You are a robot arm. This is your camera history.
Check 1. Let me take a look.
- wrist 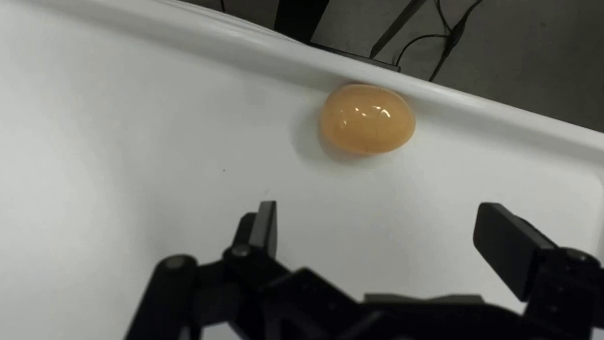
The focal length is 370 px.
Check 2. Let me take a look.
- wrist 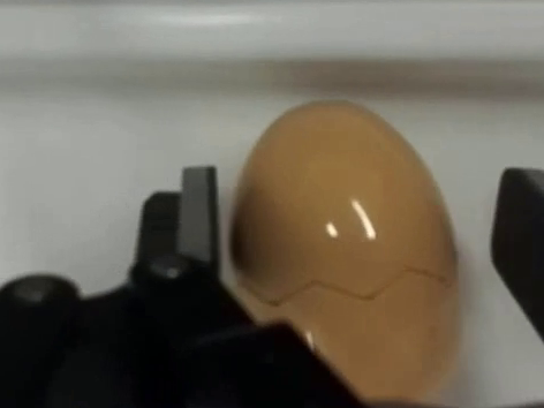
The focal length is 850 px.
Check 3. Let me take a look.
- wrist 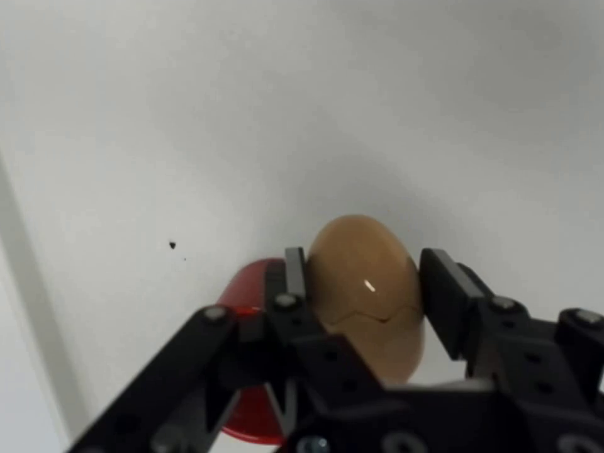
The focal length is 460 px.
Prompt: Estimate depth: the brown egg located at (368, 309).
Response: ~0.157 m

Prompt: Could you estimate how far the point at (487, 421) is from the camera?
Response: ~0.091 m

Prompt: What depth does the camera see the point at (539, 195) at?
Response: ~0.304 m

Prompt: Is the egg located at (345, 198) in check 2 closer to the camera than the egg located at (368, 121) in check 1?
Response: yes

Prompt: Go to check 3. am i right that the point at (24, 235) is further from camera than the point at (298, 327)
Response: yes

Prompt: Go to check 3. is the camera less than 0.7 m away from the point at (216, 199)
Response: yes

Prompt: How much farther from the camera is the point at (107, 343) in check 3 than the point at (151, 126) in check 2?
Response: 0.197 m

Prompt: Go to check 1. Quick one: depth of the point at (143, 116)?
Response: ~0.261 m

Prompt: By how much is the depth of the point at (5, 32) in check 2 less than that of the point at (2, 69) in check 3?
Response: 0.143 m

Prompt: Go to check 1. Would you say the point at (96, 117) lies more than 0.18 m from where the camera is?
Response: yes

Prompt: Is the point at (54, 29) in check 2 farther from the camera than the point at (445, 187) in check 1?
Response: no

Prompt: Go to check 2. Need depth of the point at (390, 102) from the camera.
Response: ~0.204 m

